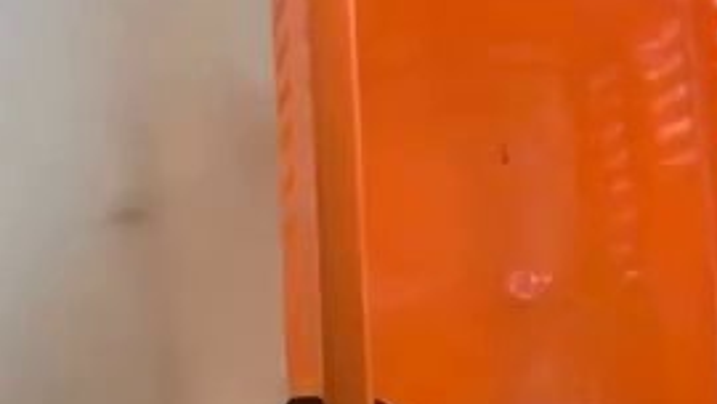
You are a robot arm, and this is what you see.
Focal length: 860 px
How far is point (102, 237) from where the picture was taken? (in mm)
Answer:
Somewhere near 207 millimeters.
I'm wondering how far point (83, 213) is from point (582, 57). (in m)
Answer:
I'd say 0.120 meters.
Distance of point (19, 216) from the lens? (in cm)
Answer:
Approximately 20.1 centimeters.
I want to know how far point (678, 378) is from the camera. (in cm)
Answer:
About 18.8 centimeters.
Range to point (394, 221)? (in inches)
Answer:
About 6.9 inches.
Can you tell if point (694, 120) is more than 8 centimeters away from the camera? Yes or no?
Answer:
Yes.
